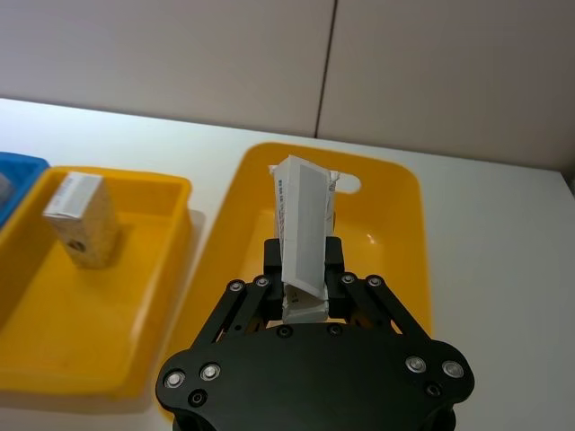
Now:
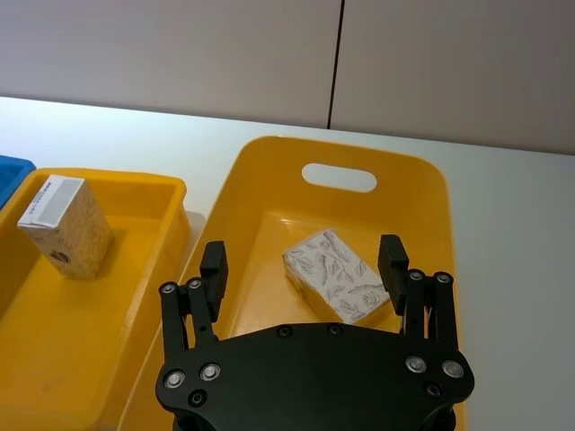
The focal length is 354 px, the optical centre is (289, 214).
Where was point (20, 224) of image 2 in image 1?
[46, 214]
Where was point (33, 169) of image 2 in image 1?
[47, 167]
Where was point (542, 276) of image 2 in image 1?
[502, 270]
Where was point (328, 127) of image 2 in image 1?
[315, 136]
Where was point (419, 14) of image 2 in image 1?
[399, 41]
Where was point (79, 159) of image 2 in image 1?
[85, 159]
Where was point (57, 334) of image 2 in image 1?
[71, 317]
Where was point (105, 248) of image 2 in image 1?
[114, 240]
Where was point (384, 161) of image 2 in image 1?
[368, 166]
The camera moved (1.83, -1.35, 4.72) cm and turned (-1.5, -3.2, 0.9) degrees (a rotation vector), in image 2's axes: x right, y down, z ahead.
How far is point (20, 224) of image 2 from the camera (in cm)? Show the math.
Same point in image 1: (46, 214)
Lens distortion: small
Without the rotation = (46, 214) rotated by (1.5, 3.2, -0.9) degrees = (74, 208)
Disparity in x = 74 − 20 = 54 px
Pixels from centre = 74 − 289 = -215 px
Depth = (focal length × move right − pixels from centre × move ahead) / disparity = (354 × 1.83 − (-215) × 4.72) / 54 = (647.82 − (-1014.8)) / 54 = 1662.62 / 54 = 30.8 cm
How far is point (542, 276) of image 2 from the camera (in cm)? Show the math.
Same point in image 1: (502, 270)
Lens distortion: small
Without the rotation = (502, 270) rotated by (1.5, 3.2, -0.9) degrees = (530, 259)
Disparity in y = 259 − 276 = -17 px
Pixels from centre = 259 − 214 = 45 px
Depth = (focal length × move down − pixels from centre × move ahead) / disparity = (354 × (-1.35) − 45 × 4.72) / (-17) = (-477.9 − 212.4) / (-17) = -690.3 / (-17) = 40.6 cm
